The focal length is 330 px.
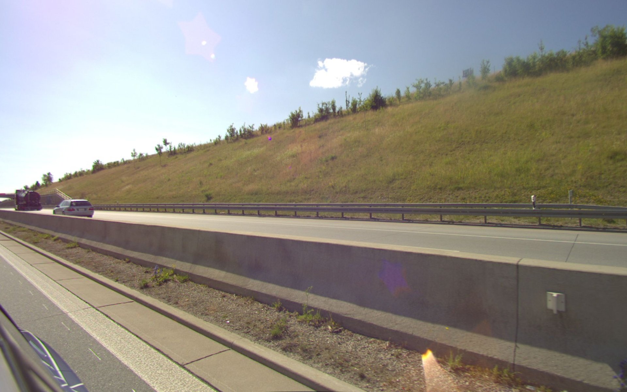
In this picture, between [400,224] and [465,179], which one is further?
[465,179]

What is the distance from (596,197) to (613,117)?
967 cm

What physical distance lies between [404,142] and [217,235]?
72.2 feet

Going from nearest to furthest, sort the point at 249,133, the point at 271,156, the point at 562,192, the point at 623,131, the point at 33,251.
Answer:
the point at 33,251, the point at 562,192, the point at 623,131, the point at 271,156, the point at 249,133

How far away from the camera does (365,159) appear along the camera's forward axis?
29.6 metres

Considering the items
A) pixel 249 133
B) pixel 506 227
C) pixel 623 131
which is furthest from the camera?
pixel 249 133

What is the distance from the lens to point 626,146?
1633 cm

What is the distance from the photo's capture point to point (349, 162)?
2998 cm

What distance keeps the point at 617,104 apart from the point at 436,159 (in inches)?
465

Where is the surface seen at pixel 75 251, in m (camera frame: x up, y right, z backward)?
(-1.65, -7.02, -9.80)

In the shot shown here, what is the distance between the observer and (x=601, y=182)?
49.3 ft

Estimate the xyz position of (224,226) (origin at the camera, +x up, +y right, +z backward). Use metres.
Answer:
(-1.55, -4.23, -16.31)

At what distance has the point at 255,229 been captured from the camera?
568 inches

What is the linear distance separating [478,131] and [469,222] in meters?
13.8

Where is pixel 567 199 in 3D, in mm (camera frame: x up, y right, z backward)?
(-185, 11873, -14954)

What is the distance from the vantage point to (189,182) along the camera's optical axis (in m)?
48.0

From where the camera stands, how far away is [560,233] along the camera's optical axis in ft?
37.5

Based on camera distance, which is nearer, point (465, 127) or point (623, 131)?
point (623, 131)

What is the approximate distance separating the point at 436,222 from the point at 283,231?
25.3 feet

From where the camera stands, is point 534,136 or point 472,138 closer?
point 534,136

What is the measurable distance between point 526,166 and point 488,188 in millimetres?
2638

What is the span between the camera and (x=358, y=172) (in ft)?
87.3

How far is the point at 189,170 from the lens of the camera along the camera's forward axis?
57.6 metres
